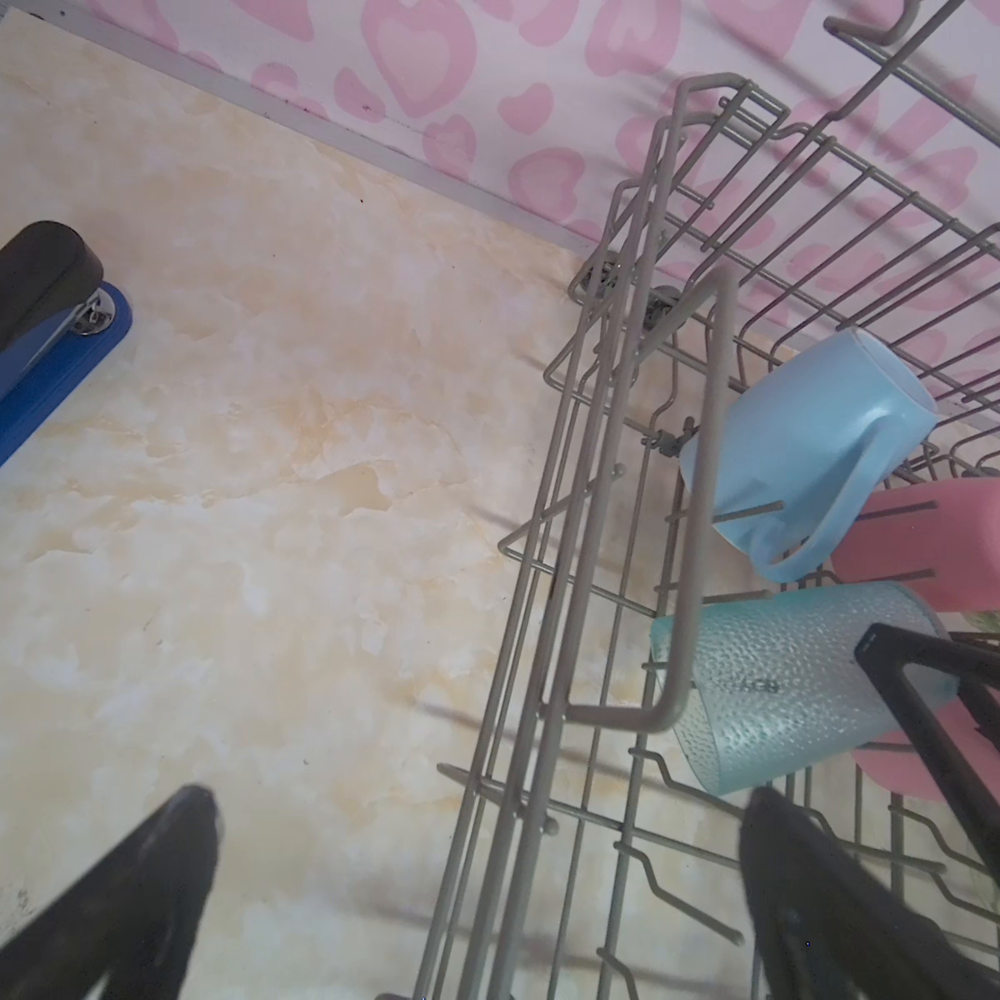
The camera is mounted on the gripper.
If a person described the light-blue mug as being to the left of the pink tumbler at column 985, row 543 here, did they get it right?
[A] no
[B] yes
[B]
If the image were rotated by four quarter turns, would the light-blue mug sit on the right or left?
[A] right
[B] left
[A]
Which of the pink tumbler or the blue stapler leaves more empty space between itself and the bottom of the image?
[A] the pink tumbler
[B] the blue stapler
[B]
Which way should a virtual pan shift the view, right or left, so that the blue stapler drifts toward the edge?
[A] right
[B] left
[A]
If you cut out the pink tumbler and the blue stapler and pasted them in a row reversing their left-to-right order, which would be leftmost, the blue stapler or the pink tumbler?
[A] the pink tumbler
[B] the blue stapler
[A]
